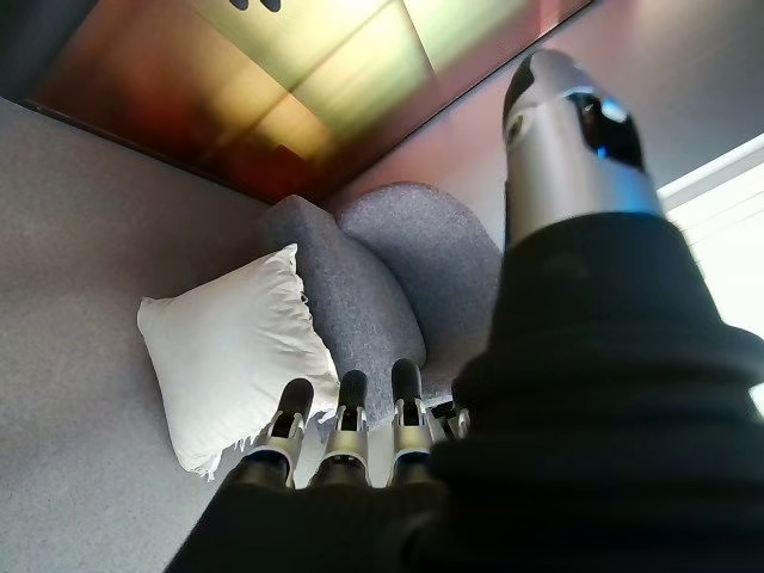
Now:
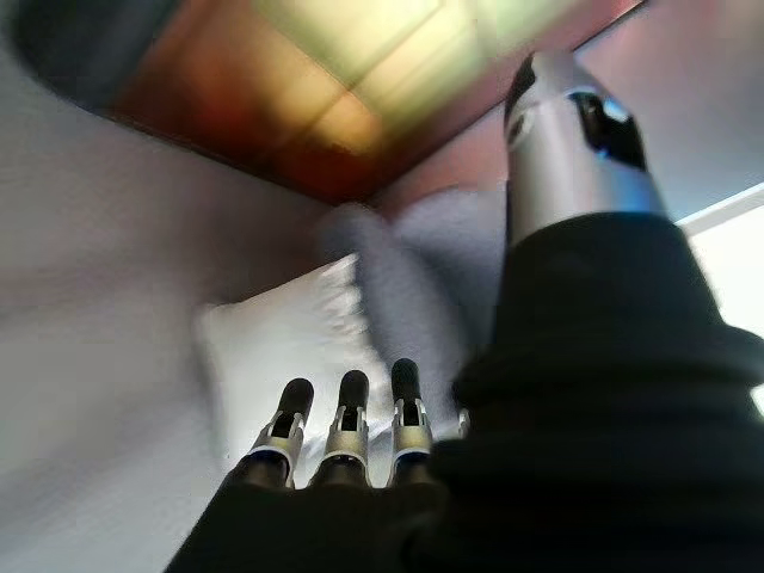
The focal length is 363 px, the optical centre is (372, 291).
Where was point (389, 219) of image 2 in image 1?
[336, 214]
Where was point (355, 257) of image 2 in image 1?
[301, 246]
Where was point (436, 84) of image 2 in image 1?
[376, 88]
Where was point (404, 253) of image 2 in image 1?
[351, 246]
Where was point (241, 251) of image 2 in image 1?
[184, 249]
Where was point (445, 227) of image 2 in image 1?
[391, 221]
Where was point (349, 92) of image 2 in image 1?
[290, 94]
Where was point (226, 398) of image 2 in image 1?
[166, 392]
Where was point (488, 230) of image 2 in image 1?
[437, 227]
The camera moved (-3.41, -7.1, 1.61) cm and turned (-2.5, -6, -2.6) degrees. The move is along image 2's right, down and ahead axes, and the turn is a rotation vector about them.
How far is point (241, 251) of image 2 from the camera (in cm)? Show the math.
Match in image 1: (184, 249)
Lens distortion: small
Corrected for the turn = (184, 249) rotated by (2.5, 6, 2.6) degrees = (231, 228)
Shift in y = 228 - 251 = -23 px
Pixels from centre = 228 - 291 = -63 px
Depth = (focal length * move down - pixels from centre * move ahead) / shift = (363 * (-7.1) - (-63) * 1.61) / (-23) = (-2577.3 - (-101.43)) / (-23) = -2475.87 / (-23) = 107.6 cm
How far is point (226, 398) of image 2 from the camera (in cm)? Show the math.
Match in image 1: (166, 392)
Lens distortion: small
Corrected for the turn = (166, 392) rotated by (2.5, 6, 2.6) degrees = (212, 362)
Shift in y = 362 - 398 = -36 px
Pixels from centre = 362 - 291 = 71 px
Depth = (focal length * move down - pixels from centre * move ahead) / shift = (363 * (-7.1) - 71 * 1.61) / (-36) = (-2577.3 - 114.31) / (-36) = -2691.61 / (-36) = 74.8 cm
